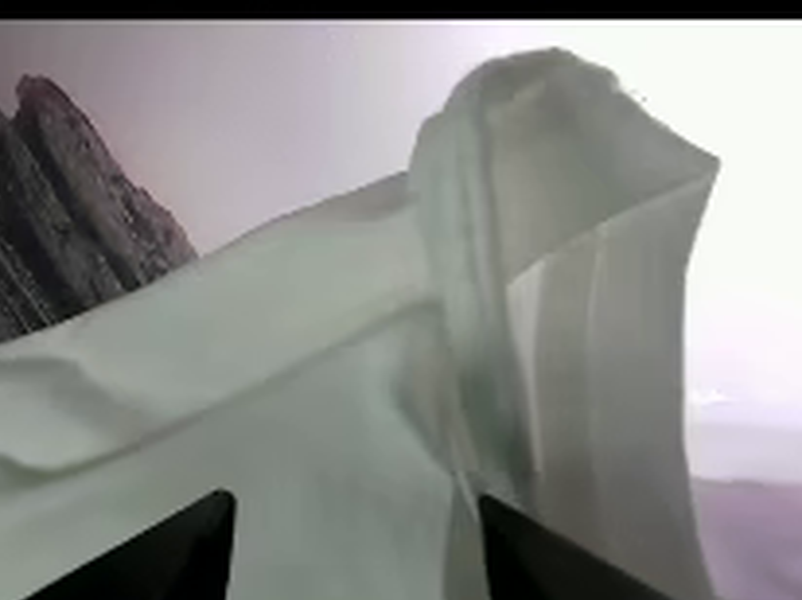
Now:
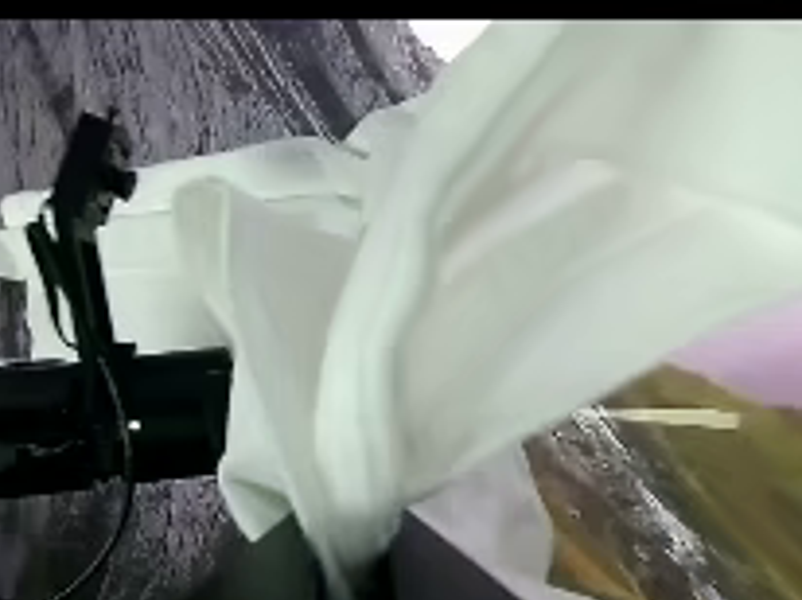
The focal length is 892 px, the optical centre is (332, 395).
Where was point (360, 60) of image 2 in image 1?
[65, 210]
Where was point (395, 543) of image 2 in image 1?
on the gripper
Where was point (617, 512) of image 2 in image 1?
out of view
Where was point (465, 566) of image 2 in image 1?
on the gripper
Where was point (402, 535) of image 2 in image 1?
on the gripper
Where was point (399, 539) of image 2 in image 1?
on the gripper
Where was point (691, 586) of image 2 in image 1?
out of view
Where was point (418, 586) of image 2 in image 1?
on the gripper
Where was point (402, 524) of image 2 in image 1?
on the gripper
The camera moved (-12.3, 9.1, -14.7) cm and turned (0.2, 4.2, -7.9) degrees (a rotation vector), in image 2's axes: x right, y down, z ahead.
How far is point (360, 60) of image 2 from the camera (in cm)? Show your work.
Match in image 1: (65, 210)
Lens distortion: small
Corrected for the turn = (65, 210) rotated by (-0.2, -4.2, 7.9) degrees = (21, 169)
Shift in x = 21 - 360 = -339 px
Pixels from centre = 21 - 332 = -311 px
Depth = (focal length * move right - pixels from centre * move ahead) / shift = (892 * (-12.3) - (-311) * (-14.7)) / (-339) = (-10971.6 - 4571.7) / (-339) = -15543.3 / (-339) = 45.9 cm
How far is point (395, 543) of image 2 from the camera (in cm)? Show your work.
Match in image 1: it moves with the camera, so can't triangulate
Depth by eye ~ 13.9 cm
